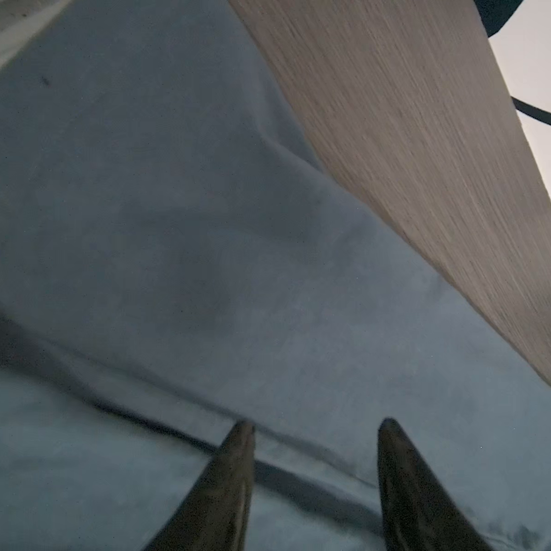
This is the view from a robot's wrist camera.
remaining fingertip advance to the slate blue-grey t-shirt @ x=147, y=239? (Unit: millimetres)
43
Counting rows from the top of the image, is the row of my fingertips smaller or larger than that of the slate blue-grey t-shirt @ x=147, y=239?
larger
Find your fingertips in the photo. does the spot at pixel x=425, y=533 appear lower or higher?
lower
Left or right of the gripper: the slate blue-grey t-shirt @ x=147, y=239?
left
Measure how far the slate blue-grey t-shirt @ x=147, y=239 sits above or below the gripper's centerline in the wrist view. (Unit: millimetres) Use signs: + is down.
-45
